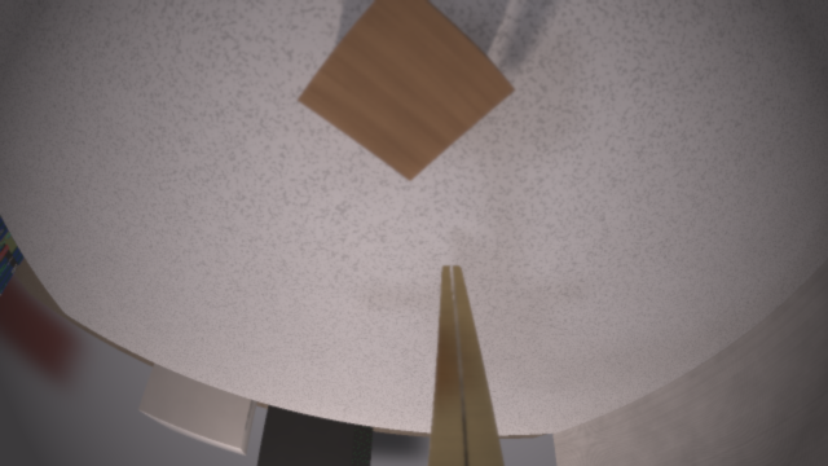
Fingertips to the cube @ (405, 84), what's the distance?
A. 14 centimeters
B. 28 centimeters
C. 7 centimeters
C
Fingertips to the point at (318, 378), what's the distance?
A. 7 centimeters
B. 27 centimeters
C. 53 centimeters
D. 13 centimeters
B
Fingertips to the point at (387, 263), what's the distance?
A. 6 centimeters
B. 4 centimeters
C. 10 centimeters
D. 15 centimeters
A
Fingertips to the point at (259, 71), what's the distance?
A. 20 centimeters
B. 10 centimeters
B
